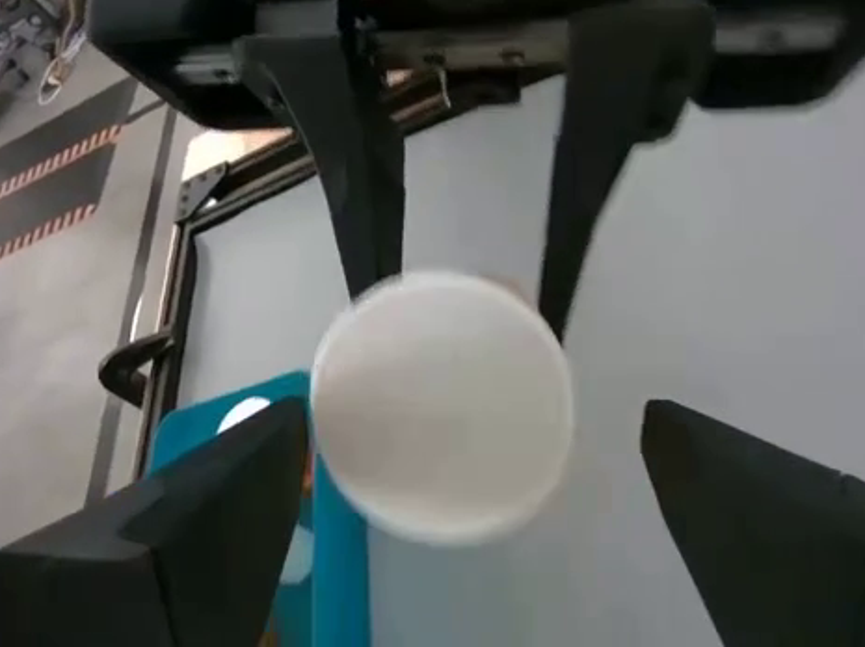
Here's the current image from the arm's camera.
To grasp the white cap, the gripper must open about 1.7 in.
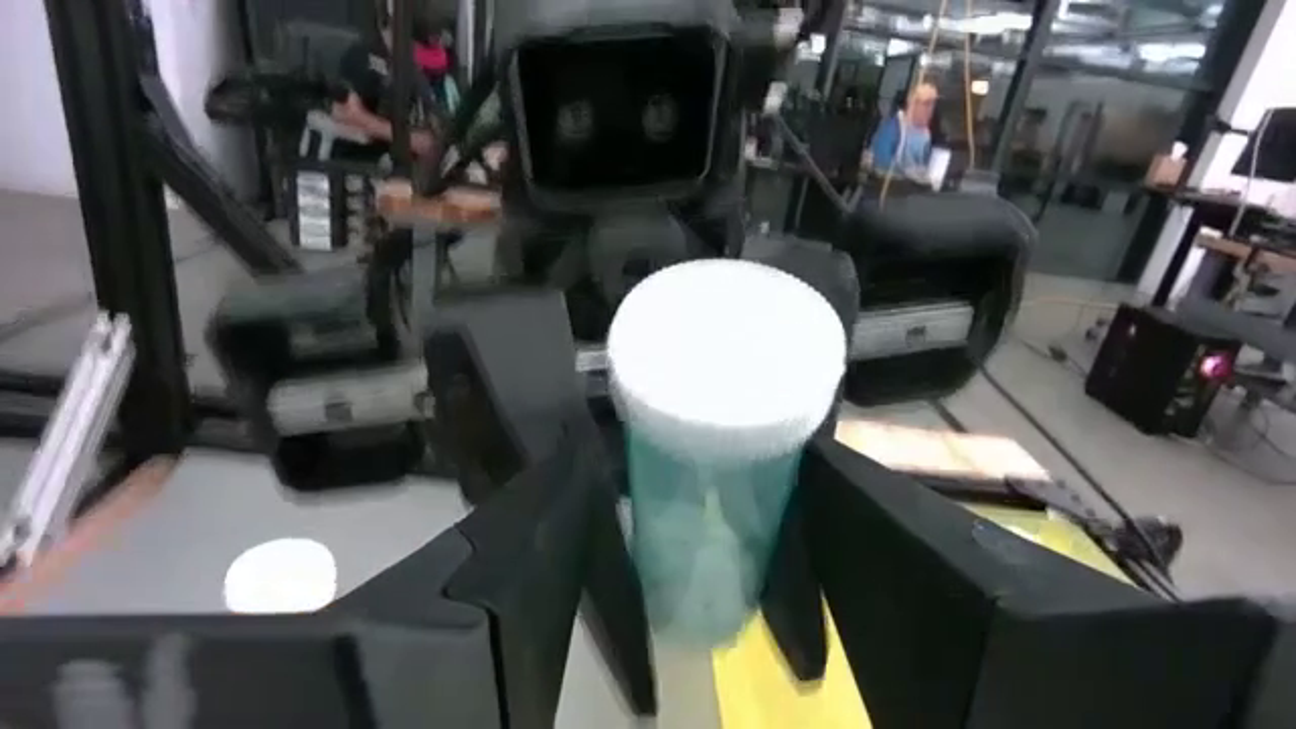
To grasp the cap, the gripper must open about 1.0 in.
